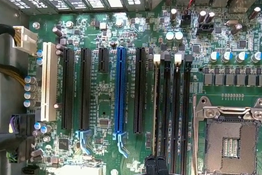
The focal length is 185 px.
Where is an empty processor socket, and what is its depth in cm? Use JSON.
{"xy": [231, 143], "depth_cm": 18.7}
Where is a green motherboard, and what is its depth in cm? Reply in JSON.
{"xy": [103, 99], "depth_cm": 20.6}
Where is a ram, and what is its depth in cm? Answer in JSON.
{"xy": [155, 109], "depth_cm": 19.4}
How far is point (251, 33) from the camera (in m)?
0.184
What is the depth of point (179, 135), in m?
0.192
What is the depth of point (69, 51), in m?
0.200
